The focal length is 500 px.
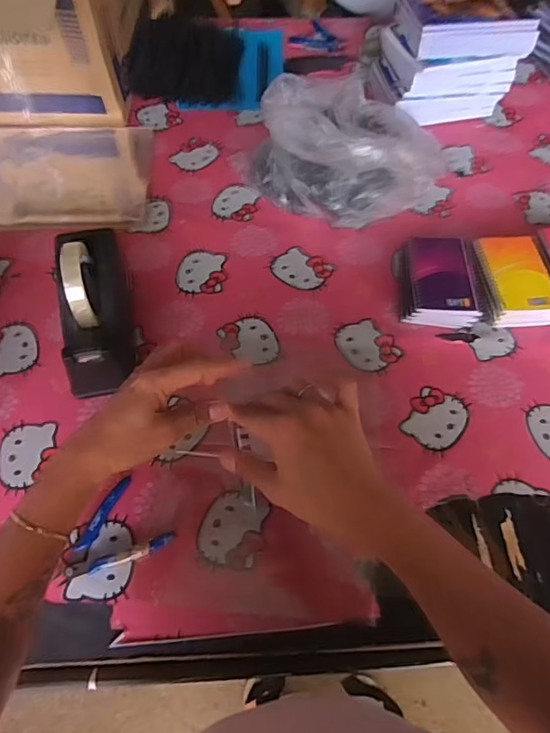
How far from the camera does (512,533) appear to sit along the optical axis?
0.558 meters

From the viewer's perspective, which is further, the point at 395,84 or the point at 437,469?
the point at 395,84

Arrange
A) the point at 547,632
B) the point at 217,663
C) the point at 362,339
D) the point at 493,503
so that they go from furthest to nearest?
the point at 362,339
the point at 493,503
the point at 217,663
the point at 547,632

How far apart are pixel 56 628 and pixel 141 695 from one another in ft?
2.979

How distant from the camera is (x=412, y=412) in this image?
2.073 feet

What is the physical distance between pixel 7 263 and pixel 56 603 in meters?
0.498

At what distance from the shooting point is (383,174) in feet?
2.529

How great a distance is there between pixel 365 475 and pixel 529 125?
2.916ft

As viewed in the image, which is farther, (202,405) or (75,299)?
(75,299)

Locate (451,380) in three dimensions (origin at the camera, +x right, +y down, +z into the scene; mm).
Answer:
(228, 18, 649)

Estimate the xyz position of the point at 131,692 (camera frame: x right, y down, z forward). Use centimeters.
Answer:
(-34.5, 78.5, 123.1)

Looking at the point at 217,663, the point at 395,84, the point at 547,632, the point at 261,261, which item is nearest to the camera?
the point at 547,632

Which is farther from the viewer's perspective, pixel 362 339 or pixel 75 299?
pixel 362 339

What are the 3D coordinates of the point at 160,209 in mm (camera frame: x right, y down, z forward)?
(-185, -252, 808)

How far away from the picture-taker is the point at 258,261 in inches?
29.84

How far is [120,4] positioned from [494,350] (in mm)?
874

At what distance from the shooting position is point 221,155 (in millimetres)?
892

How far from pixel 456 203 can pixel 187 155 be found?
1.541 feet

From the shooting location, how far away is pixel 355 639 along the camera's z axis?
50.8 cm

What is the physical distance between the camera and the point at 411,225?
31.83 inches

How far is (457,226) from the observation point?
0.800 metres

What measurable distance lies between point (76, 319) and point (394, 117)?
591 millimetres

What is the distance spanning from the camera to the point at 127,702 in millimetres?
1220
